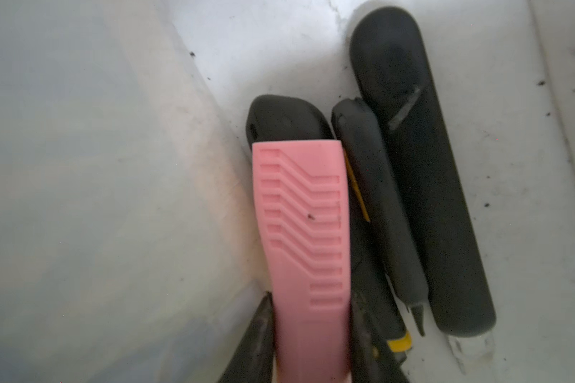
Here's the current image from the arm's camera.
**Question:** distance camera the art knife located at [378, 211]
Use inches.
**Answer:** Looks like 4.2 inches.

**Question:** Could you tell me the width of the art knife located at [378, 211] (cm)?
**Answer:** 1.6 centimeters wide.

